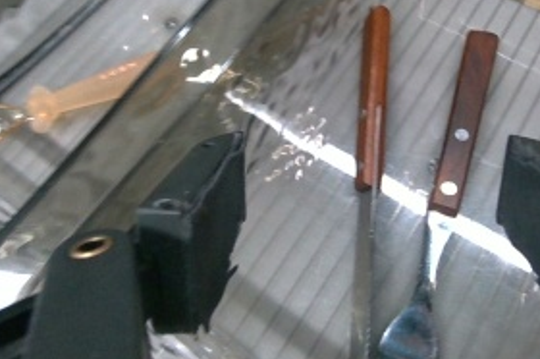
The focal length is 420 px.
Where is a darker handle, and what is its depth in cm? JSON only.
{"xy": [483, 41], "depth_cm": 21.2}
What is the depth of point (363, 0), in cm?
22.0
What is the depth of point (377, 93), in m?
0.202
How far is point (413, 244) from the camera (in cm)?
18.4
